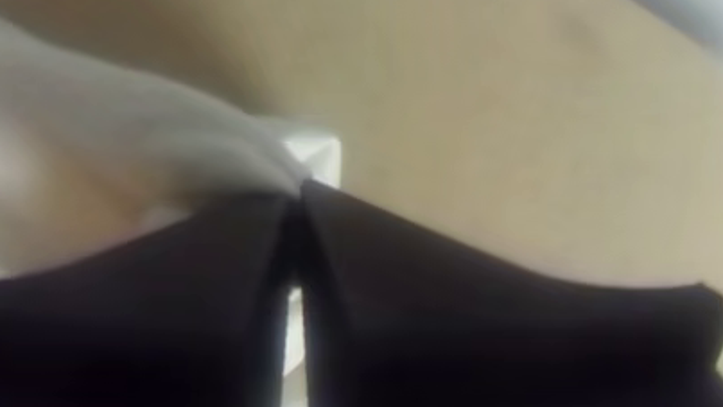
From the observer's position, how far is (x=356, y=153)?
23.1 cm

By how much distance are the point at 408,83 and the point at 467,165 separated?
41mm

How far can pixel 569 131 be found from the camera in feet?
0.87

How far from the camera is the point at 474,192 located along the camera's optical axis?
9.62 inches

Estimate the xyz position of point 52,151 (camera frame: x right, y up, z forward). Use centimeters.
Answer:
(-10.0, 1.3, 18.3)

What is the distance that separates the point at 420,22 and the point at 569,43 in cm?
7.9

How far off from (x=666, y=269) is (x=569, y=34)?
123 mm

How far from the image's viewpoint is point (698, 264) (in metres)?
0.28

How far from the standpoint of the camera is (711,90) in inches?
11.97

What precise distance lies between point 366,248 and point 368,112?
17.0 cm

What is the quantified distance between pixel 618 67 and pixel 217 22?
19.2 cm

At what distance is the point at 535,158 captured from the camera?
257 mm

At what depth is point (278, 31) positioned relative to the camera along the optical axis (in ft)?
0.75

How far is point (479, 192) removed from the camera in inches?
9.65

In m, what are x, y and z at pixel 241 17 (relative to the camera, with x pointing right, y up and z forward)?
(-0.046, 0.071, 0.225)

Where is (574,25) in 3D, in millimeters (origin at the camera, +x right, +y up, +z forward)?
(105, 81, 278)

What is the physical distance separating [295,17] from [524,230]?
0.13 m

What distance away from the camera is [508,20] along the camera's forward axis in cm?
26.5
